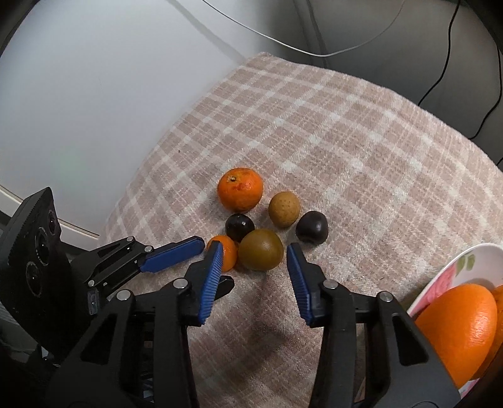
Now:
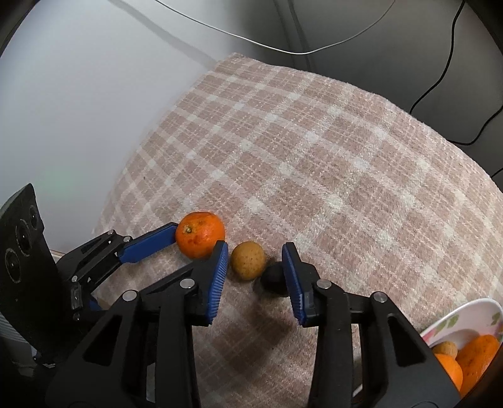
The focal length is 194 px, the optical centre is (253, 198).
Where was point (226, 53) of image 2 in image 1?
[255, 52]
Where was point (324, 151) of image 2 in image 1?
[345, 127]
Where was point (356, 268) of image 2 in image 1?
[379, 216]
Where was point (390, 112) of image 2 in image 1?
[397, 100]
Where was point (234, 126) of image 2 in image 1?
[267, 108]
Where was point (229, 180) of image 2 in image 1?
[265, 148]
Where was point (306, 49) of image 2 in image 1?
[324, 52]
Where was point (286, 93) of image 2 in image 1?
[311, 85]
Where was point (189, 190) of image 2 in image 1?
[227, 157]
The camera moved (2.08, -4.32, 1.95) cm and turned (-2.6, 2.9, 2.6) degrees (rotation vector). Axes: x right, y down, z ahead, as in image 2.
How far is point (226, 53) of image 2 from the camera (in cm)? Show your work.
In image 1: (255, 52)
Lens distortion: too large to triangulate
Depth by eye ≈ 25.2 cm
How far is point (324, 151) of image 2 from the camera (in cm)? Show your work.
In image 1: (345, 127)
Lens distortion: too large to triangulate
Depth by eye ≈ 14.7 cm
